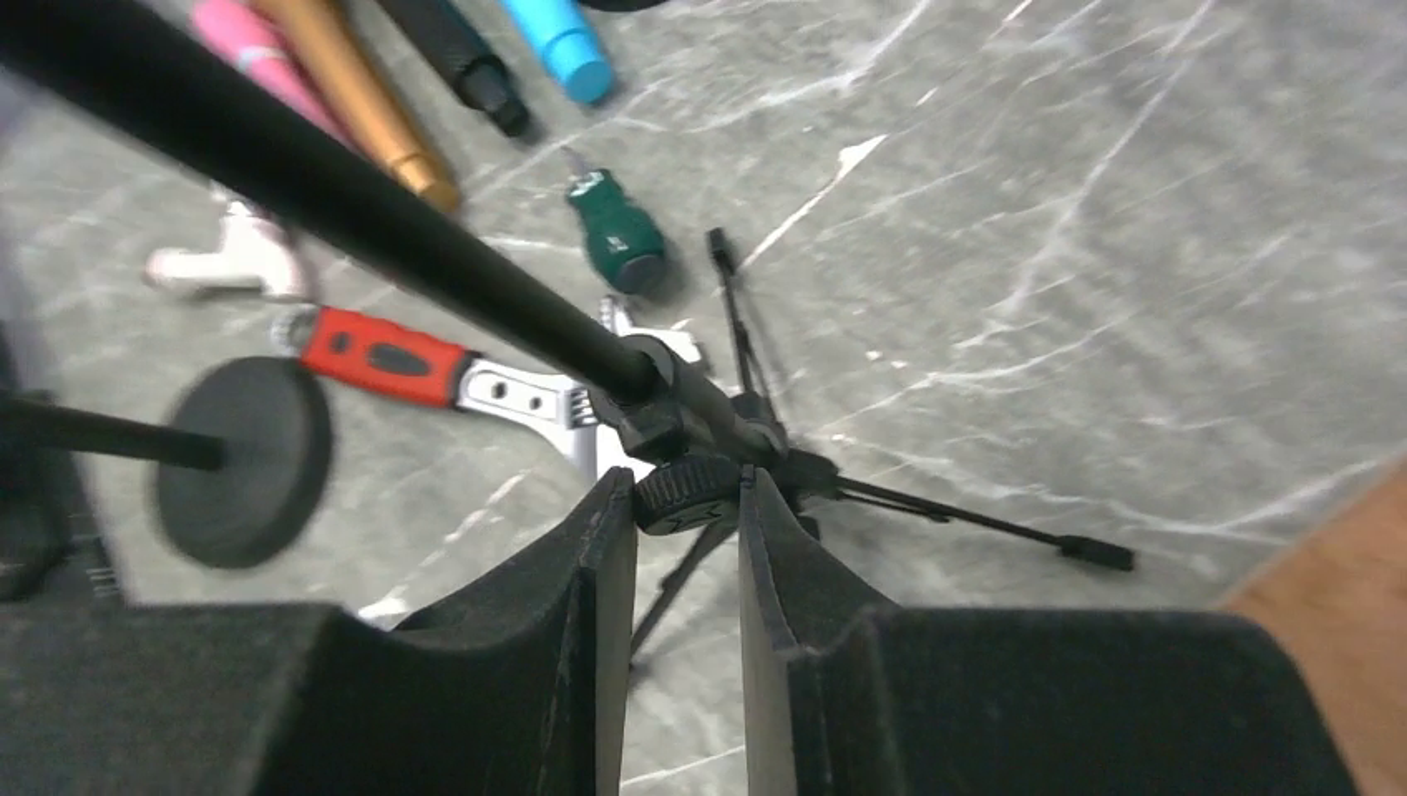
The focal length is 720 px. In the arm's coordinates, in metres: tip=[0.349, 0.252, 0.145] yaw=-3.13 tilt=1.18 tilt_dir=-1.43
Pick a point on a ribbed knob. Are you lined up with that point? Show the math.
Ribbed knob: pixel (684, 491)
Spot straight below the gripper: (688, 485)
Error right in the picture ≈ 0.007 m
Error up in the picture ≈ -0.005 m
Picture right, in the arm's axes = (cos(yaw), sin(yaw)) = (cos(-3.13), sin(-3.13)) = (-1.000, -0.012)
Picture up, in the arm's axes = (-sin(yaw), cos(yaw)) = (0.012, -1.000)
Move = error right · picture right + error up · picture up = 0.007 · (-1.000, -0.012) + (-0.005) · (0.012, -1.000) = (-0.007, 0.005) m
Goal = tip + move = (0.349, 0.252) + (-0.007, 0.005) = (0.342, 0.257) m
Distance to move = √((-0.007)² + 0.005²) = 0.009 m
Lined up (within 0.02 m)? 0.009 < 0.02, so yes
